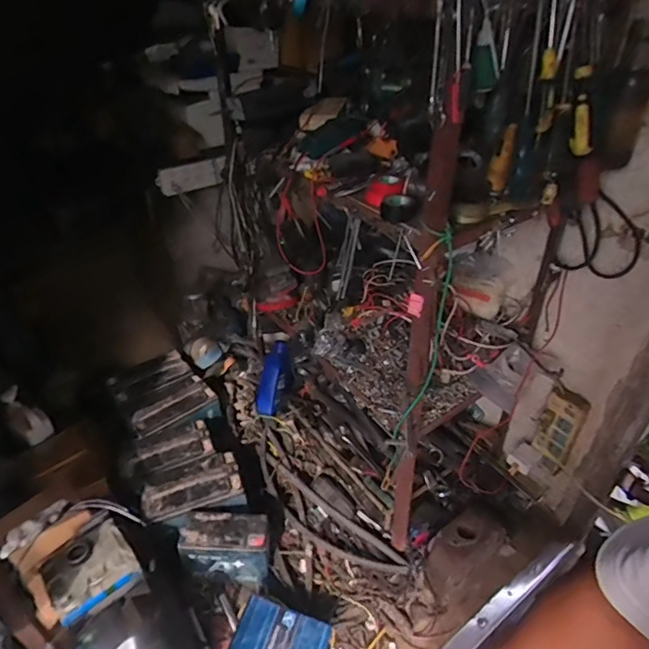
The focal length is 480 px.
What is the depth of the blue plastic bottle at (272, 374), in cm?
140.1
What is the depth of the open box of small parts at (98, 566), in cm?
87.0
